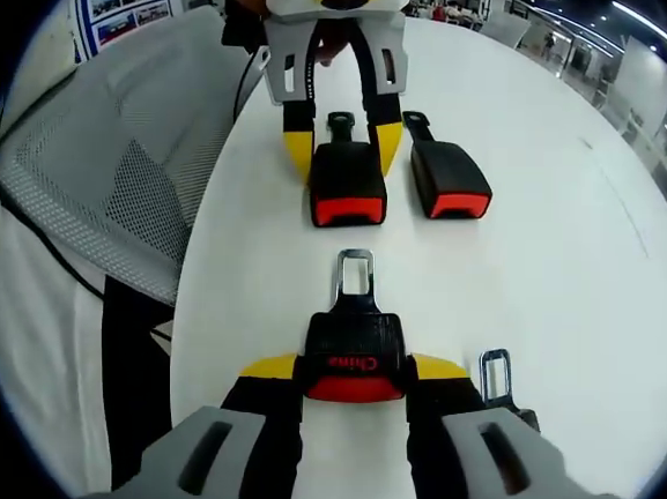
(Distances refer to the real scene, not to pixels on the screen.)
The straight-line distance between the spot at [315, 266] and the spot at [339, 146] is 9.7 cm.
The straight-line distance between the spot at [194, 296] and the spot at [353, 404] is 12.6 cm.
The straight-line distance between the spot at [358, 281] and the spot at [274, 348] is 6.6 cm.
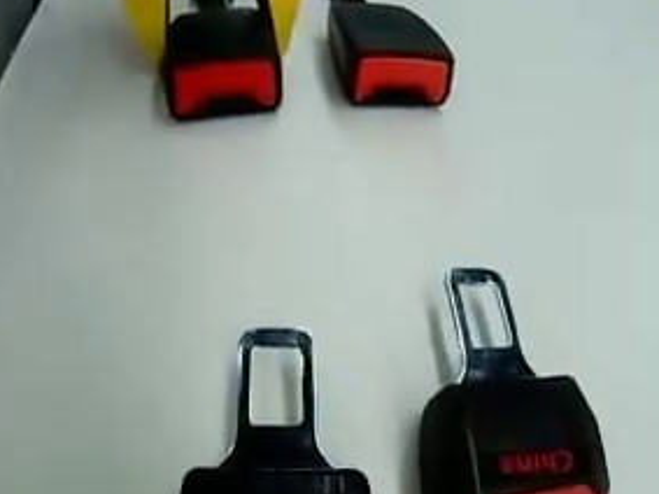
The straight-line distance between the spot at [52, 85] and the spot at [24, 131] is 4.2 cm.
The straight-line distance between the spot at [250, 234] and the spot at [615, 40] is 38.9 cm.
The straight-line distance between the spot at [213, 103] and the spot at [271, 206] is 6.0 cm.
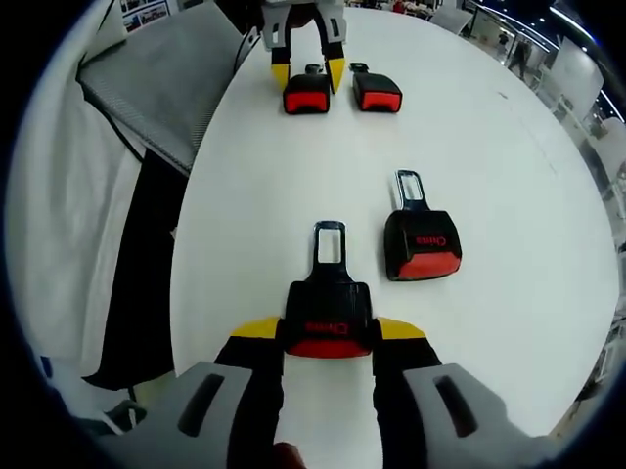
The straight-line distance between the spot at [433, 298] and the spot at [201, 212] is 20.3 cm.
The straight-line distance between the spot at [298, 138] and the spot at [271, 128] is 3.8 cm.
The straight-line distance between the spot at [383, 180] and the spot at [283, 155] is 9.7 cm.
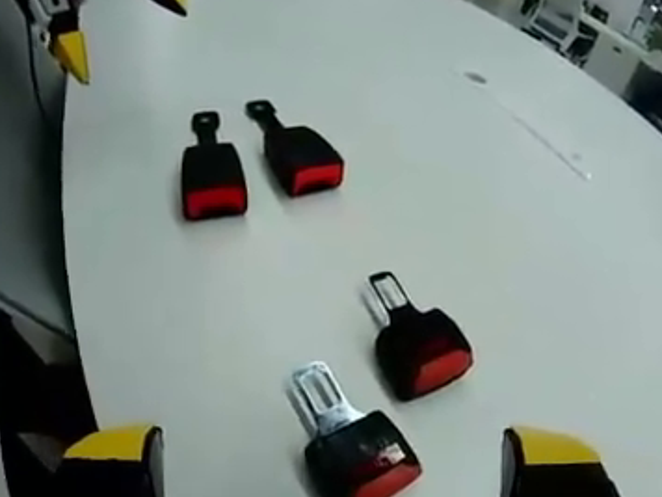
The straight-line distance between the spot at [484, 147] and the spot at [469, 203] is 13.6 cm.
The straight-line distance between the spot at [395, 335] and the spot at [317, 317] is 5.5 cm.
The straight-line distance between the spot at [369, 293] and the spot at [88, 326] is 19.7 cm.
